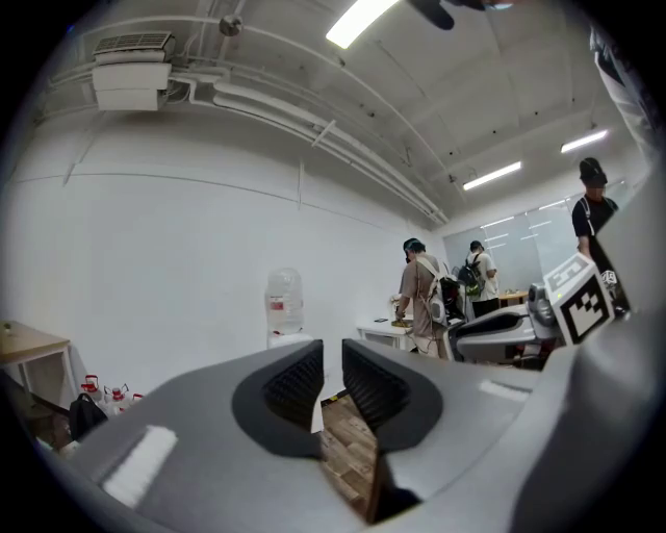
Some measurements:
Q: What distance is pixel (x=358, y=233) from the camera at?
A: 6.7 ft
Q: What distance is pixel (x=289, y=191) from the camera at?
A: 5.1 ft
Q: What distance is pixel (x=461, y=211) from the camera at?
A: 10.6 ft
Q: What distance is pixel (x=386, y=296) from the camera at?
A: 7.0 ft
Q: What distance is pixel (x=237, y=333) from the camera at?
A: 3.3 ft
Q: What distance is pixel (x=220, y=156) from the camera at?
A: 3.7 ft
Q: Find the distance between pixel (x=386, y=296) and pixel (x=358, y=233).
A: 3.1 ft
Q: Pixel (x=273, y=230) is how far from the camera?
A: 4.4 ft
